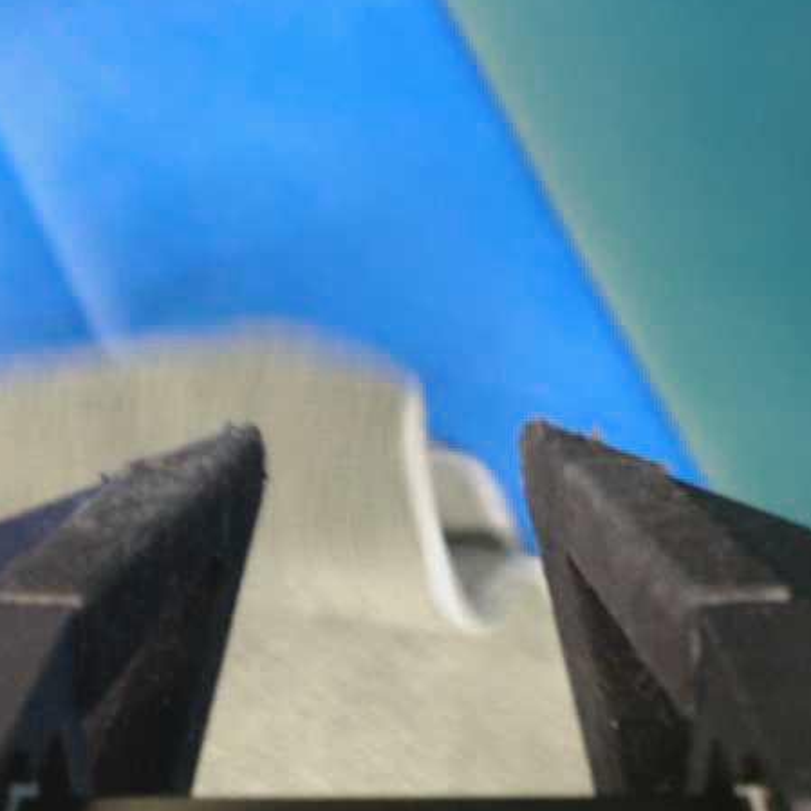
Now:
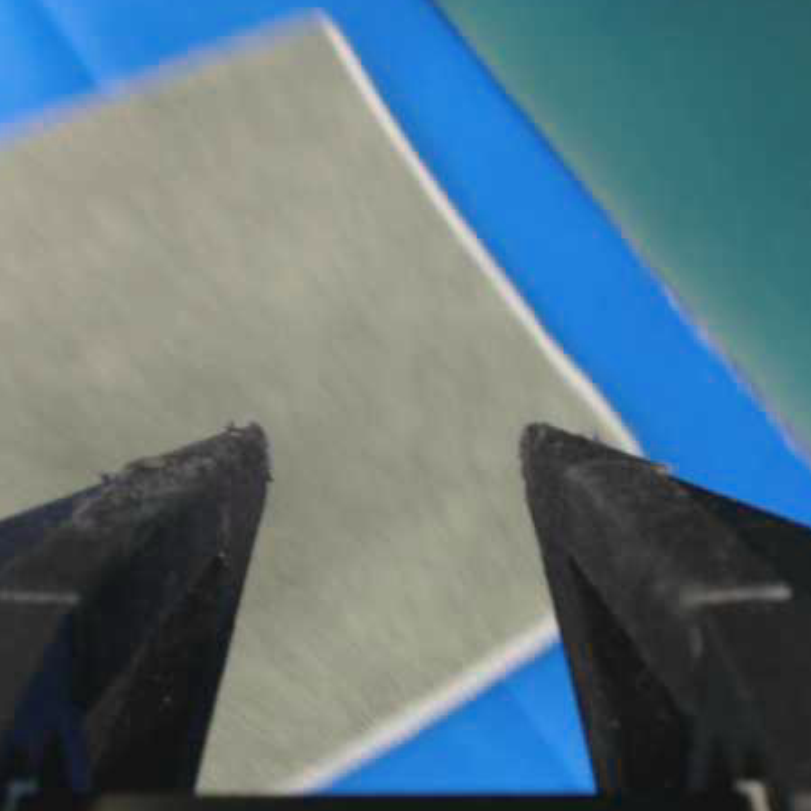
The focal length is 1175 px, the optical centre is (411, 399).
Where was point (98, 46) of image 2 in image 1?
[87, 254]
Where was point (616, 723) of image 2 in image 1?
on the gripper
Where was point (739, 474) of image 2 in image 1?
out of view
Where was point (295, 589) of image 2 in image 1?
out of view
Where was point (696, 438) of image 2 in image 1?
out of view
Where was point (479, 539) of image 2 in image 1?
out of view
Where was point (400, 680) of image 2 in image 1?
out of view
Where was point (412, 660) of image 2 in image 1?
out of view
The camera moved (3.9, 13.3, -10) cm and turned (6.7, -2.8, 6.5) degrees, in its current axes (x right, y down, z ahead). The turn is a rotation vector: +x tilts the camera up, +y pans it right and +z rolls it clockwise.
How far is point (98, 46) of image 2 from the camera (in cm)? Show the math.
In image 1: (87, 254)
Lens distortion: small
With the camera's turn undone = (87, 254) rotated by (-6.7, 2.8, -6.5) degrees = (143, 426)
Shift in y = 426 − 46 = 380 px
Pixels from centre = 426 − 399 = 27 px
Depth = (focal length × move down − pixels from centre × move ahead) / shift = (1175 × 13.3 − 27 × (-10)) / 380 = (15627.5 − (-270)) / 380 = 15897.5 / 380 = 41.8 cm
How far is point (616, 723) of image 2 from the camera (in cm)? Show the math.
In image 1: it moves with the camera, so can't triangulate
Depth ≈ 12.7 cm
